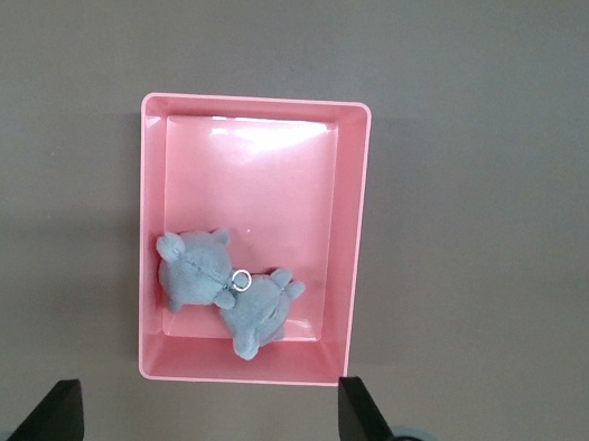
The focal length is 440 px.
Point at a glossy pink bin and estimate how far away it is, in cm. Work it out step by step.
Location: (351, 238)
Edges: (242, 381), (256, 98)
Span in pixels = sqrt((256 - 242)^2 + (381 - 98)^2) = 283 px
Actual span ≈ 32.1 cm
Depth = focal length * actual span / span in pixels = 440 * 32.1 / 283 = 49.9 cm
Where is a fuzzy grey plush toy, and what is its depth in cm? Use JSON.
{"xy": [223, 294], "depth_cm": 52.5}
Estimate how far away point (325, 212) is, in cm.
56.8
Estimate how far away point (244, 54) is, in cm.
53.6
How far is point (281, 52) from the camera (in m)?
0.536
